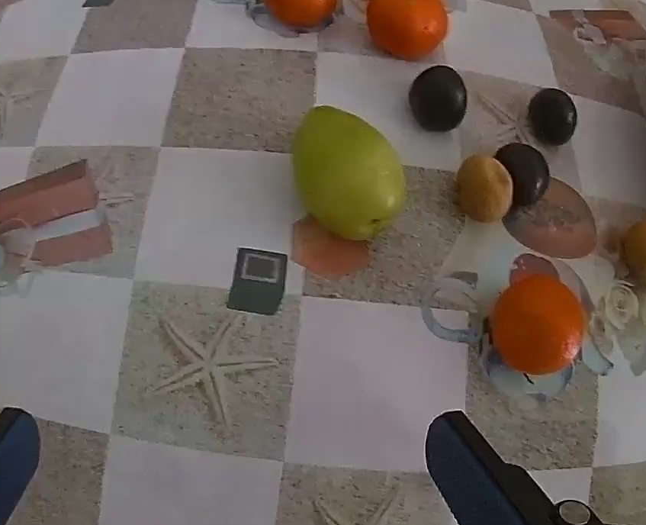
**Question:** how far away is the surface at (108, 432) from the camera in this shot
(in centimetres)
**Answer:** It's about 15.7 cm away.

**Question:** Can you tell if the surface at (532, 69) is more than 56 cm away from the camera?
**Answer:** no

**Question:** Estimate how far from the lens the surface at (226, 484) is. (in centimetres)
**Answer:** The camera is 15.5 cm from the surface at (226, 484).

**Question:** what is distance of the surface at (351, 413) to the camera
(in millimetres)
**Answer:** 167 mm.

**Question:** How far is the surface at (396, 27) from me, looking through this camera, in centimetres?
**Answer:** Roughly 19.7 cm.

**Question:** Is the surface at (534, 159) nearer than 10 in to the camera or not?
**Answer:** yes

